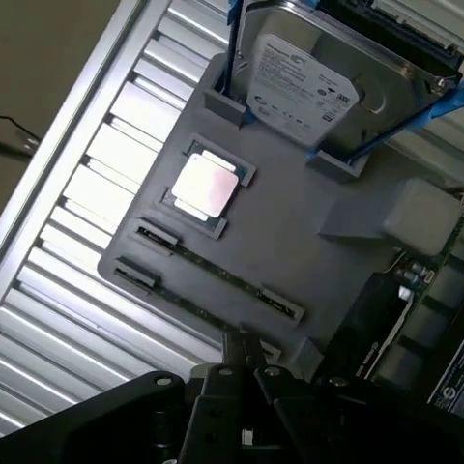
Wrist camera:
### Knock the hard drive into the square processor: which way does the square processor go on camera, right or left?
left

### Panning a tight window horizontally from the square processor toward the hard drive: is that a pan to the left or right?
right

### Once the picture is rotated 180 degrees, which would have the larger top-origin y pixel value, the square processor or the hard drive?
the hard drive

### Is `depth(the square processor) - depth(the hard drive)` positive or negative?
positive

